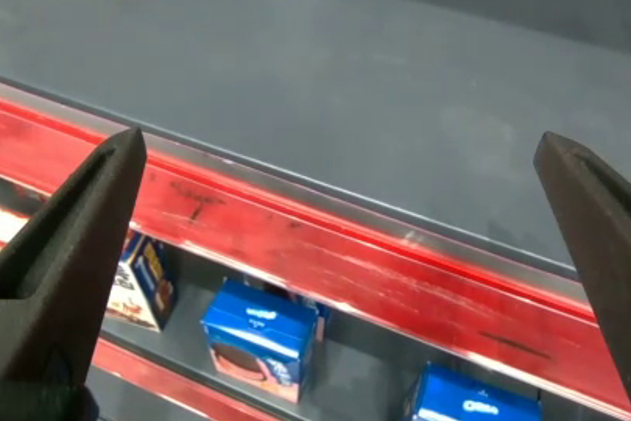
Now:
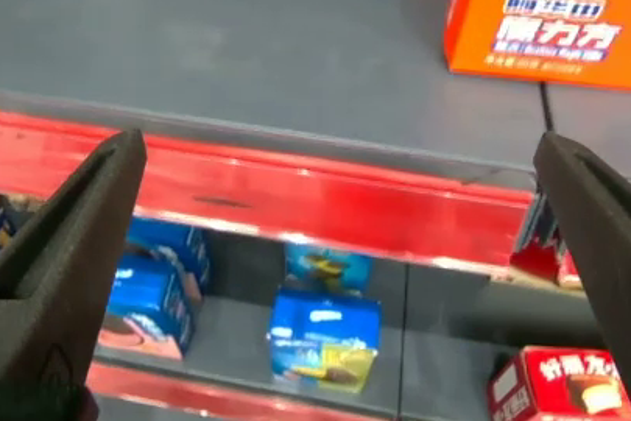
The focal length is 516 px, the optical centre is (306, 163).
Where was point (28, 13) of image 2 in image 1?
[292, 67]
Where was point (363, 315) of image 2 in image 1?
[522, 416]
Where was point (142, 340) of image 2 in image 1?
[264, 378]
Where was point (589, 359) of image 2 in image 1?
out of view
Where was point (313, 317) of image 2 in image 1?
[467, 406]
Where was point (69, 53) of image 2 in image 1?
[345, 129]
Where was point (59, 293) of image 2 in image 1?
on the gripper
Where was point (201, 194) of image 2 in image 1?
[492, 332]
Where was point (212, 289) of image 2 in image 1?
[334, 334]
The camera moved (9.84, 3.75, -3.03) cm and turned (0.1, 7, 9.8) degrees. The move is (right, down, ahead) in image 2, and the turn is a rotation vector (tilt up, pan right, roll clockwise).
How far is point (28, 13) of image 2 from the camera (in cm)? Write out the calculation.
Same point in image 1: (292, 67)
Lens distortion: small
Without the rotation = (292, 67) rotated by (-0.1, -7, -9.8) degrees = (212, 76)
Parallax in x = 212 - 28 = 184 px
Pixels from centre = 212 - 306 = -94 px
Depth = (focal length * move right - pixels from centre * move ahead) / parallax = (516 * 9.84 - (-94) * (-3.03)) / 184 = (5077.44 - 284.82) / 184 = 4792.62 / 184 = 26.0 cm
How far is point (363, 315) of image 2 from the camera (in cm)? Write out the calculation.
Same point in image 1: (522, 416)
Lens distortion: small
Without the rotation = (522, 416) rotated by (-0.1, -7, -9.8) degrees = (489, 372)
Parallax in x = 489 - 363 = 126 px
Pixels from centre = 489 - 306 = 183 px
Depth = (focal length * move right - pixels from centre * move ahead) / parallax = (516 * 9.84 - 183 * (-3.03)) / 126 = (5077.44 - (-554.49)) / 126 = 5631.93 / 126 = 44.7 cm
